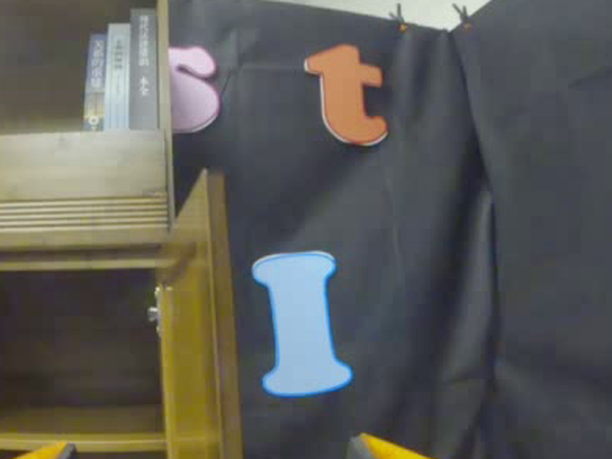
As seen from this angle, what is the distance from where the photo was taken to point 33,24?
75.1 cm

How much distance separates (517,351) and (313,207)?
57.4cm

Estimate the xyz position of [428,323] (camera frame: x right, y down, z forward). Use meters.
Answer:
(0.262, 0.219, 1.020)

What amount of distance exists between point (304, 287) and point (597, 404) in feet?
2.124

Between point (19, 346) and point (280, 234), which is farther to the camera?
point (280, 234)

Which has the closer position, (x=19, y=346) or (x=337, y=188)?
(x=19, y=346)

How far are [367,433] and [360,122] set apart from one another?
2.448ft

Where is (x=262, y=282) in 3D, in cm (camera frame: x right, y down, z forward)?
(-7.9, 11.1, 91.6)

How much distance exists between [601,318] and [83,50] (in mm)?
1167

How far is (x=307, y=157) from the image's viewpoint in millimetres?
1040

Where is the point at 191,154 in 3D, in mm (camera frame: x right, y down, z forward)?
(-220, -169, 955)

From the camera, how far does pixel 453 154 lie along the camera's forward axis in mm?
1159

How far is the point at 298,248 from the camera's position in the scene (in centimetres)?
97.0

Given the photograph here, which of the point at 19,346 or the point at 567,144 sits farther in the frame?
the point at 567,144

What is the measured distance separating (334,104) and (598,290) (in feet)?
2.357

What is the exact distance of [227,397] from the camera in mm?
230

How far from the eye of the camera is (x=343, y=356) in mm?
931

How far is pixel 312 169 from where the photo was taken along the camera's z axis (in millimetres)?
1036

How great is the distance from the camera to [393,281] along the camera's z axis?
101.4 centimetres

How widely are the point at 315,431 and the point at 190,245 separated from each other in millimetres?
708

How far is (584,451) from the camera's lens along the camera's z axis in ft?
2.609
